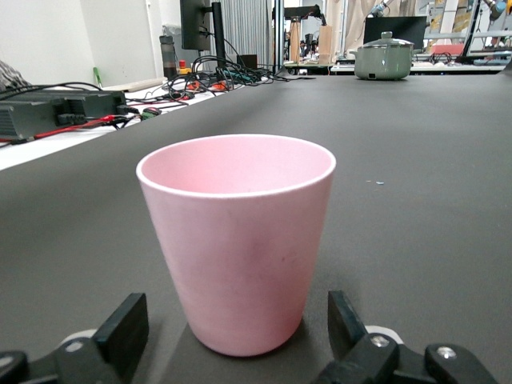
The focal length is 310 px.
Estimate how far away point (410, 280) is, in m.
0.174
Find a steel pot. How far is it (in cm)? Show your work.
Pixel: (385, 59)
Endpoints: (355, 55), (412, 55)
Span in the image = 412 - 355 = 57 px
Physical span ≈ 23.7 cm
Depth = focal length · physical span / span in the image = 310 · 23.7 / 57 = 128.9 cm
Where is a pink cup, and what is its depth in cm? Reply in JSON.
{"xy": [237, 202], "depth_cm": 9.1}
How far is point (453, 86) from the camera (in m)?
1.079
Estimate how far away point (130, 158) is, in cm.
39.8
